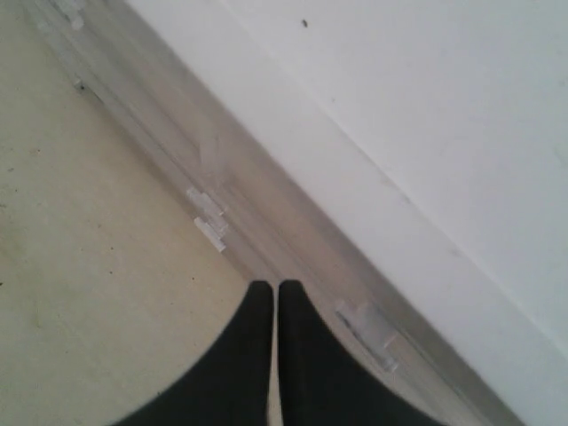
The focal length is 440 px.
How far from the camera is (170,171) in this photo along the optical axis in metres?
0.35

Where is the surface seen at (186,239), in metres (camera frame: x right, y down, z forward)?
(-0.073, 0.033, 0.335)

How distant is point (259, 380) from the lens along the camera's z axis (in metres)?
0.07

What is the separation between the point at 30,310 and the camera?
0.31 metres

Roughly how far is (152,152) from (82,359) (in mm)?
159

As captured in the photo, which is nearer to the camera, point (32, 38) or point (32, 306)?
point (32, 306)

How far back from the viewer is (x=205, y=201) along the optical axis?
0.34 m

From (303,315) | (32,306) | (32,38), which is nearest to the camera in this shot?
(303,315)

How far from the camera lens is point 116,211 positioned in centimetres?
33.6

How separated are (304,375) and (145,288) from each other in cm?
27.3

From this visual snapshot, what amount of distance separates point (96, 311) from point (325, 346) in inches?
10.86

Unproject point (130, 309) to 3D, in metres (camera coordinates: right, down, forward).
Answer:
(-0.109, 0.082, 0.317)

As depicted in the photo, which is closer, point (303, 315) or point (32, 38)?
point (303, 315)

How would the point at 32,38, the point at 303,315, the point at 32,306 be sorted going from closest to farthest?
the point at 303,315
the point at 32,306
the point at 32,38

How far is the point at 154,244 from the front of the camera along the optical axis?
0.33 metres

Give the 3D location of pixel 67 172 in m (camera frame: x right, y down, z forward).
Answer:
(-0.166, -0.018, 0.340)

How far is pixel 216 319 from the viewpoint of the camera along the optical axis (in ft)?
1.05

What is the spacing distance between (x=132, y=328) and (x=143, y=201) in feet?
0.31

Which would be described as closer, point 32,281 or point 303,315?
point 303,315

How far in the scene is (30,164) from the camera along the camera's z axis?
339 mm

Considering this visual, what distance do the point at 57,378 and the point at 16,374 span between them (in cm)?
2.7

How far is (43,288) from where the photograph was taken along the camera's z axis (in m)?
0.32
